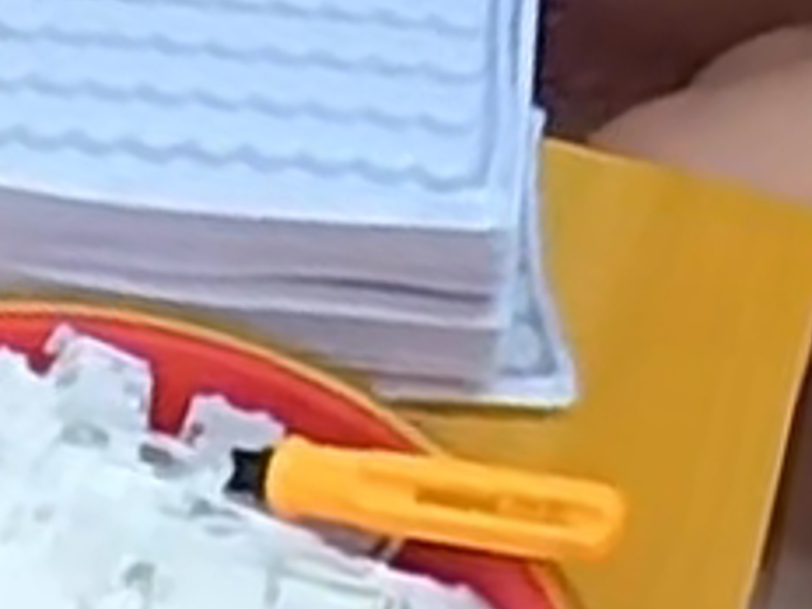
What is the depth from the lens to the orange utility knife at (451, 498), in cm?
45.1
